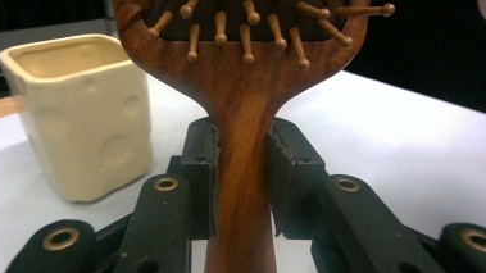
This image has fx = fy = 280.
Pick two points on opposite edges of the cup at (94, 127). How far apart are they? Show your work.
Physical size ≈ 13.1 cm
Edges: (60, 39), (117, 187)
Size in pixels = √((117 - 60)² + (187 - 39)²) = 159 px
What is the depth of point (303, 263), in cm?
19.5
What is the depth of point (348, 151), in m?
0.305
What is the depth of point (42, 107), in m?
0.169
